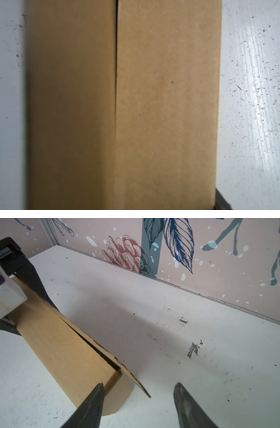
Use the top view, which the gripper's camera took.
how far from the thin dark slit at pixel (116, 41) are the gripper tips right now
83 millimeters
